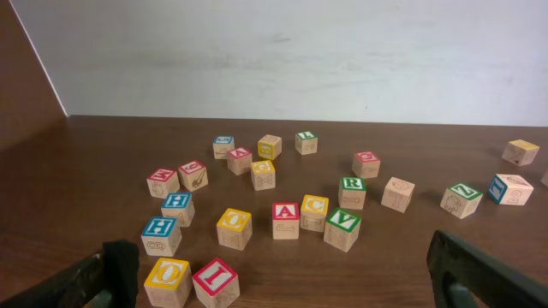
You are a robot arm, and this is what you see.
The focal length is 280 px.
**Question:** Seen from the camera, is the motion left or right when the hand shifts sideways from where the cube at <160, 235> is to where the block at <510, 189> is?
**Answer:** right

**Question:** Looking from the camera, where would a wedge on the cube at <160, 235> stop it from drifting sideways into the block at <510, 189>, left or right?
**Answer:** right

